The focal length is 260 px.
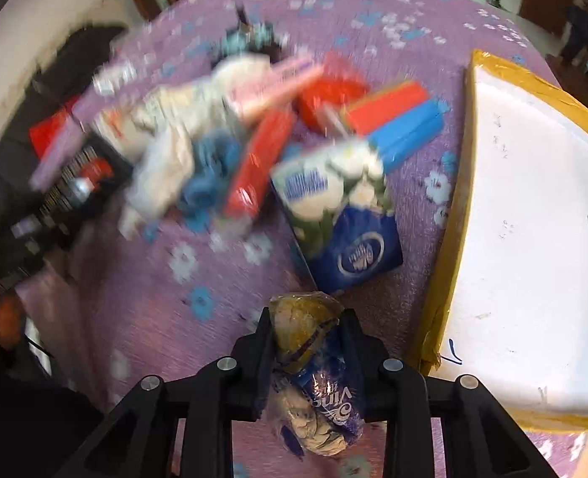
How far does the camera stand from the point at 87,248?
0.198 metres

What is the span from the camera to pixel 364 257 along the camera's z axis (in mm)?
123

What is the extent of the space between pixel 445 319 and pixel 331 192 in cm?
7.8

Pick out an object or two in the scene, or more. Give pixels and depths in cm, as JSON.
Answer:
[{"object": "crumpled blue tissue pack", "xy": [309, 382], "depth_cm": 9.0}, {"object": "yellow-rimmed tray", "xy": [448, 251], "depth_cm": 12.6}]

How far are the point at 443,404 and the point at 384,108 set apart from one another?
17.3 centimetres

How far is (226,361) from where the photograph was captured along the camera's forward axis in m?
0.076

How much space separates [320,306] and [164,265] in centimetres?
12.8

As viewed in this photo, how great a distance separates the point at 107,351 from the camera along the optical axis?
157 millimetres

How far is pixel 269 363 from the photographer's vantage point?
0.284ft

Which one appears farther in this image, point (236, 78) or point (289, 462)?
point (236, 78)

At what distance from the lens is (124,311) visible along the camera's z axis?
16.7 cm

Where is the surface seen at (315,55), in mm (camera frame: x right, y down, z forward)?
(21, -205, 233)

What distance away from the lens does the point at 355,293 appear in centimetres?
14.7

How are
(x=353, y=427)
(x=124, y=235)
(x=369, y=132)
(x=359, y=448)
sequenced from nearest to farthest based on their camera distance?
(x=353, y=427), (x=359, y=448), (x=369, y=132), (x=124, y=235)

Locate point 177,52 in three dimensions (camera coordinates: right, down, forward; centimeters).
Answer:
(-19.3, -30.5, 30.8)

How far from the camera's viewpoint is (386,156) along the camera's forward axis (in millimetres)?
155

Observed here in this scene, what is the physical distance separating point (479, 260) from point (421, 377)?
111 millimetres

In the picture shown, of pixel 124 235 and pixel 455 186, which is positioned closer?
pixel 455 186
